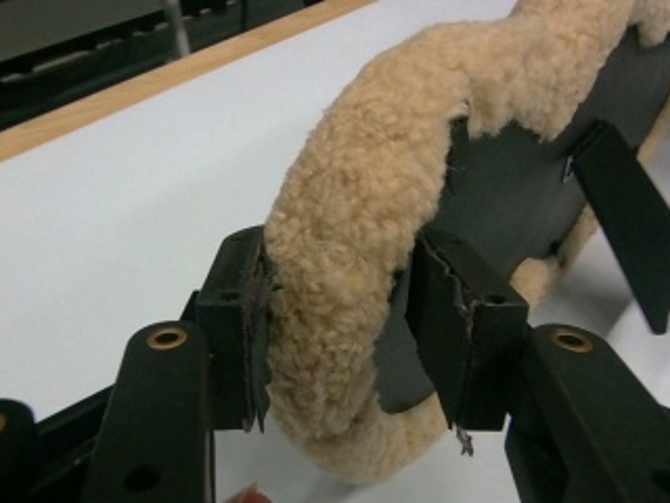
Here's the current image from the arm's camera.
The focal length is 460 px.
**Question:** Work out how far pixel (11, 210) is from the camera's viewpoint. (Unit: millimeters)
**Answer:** About 256 millimeters.

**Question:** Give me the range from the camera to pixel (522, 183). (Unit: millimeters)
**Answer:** Close to 157 millimeters.

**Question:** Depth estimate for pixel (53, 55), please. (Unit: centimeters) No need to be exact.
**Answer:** Approximately 168 centimeters.

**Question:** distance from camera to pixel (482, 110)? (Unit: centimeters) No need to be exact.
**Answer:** Somewhere near 10 centimeters.

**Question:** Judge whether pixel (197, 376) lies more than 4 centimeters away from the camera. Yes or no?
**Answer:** Yes.

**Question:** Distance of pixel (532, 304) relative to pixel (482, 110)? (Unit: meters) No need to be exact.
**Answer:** Approximately 0.13 meters.

